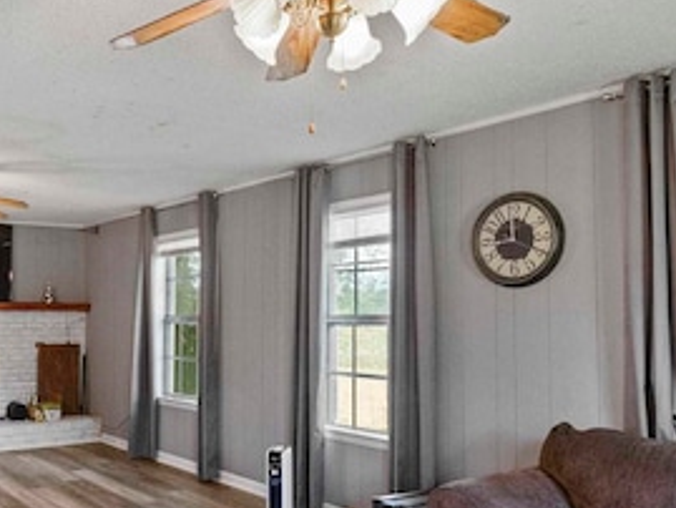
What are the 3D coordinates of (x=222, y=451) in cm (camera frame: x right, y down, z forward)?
(-97, 165, 538)

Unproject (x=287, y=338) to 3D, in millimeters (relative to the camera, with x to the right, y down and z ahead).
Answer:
(-402, 634, 4991)

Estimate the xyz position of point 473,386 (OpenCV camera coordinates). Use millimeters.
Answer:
(694, 751, 3991)

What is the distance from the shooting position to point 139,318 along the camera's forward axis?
6132 millimetres

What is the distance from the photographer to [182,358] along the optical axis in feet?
20.2

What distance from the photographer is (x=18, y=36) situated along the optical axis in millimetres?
2392

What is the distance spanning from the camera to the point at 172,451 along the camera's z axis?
233 inches

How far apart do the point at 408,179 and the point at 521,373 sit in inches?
49.8

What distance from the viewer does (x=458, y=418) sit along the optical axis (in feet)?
13.2

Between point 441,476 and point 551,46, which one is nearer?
point 551,46

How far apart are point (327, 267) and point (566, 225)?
5.12 ft

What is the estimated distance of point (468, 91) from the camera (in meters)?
3.53

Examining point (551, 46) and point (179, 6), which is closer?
point (179, 6)

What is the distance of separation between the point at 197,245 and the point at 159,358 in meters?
1.18

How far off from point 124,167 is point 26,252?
9.93 ft

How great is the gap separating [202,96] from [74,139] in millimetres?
1046

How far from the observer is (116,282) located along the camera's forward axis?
682 cm

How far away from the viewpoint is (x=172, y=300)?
6322 mm

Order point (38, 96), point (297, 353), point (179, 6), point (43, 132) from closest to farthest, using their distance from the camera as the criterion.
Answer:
1. point (179, 6)
2. point (38, 96)
3. point (43, 132)
4. point (297, 353)

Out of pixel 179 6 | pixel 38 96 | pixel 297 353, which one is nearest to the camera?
pixel 179 6

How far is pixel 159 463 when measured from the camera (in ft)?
19.2

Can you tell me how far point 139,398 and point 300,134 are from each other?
3228 millimetres
